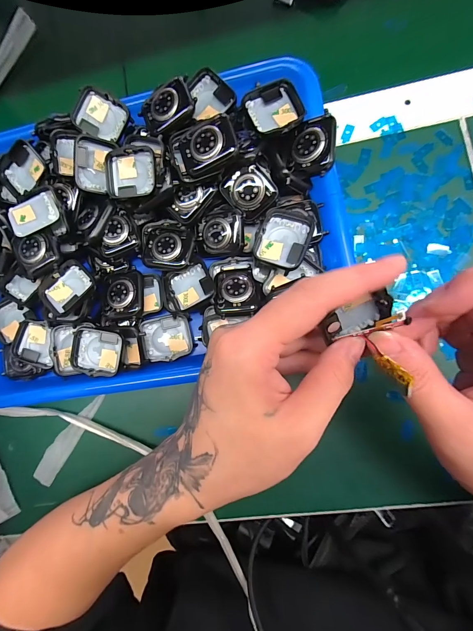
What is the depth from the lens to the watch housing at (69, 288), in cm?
24.3
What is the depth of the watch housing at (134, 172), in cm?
23.8
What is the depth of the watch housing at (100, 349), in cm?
24.8
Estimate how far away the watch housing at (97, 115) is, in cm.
25.1
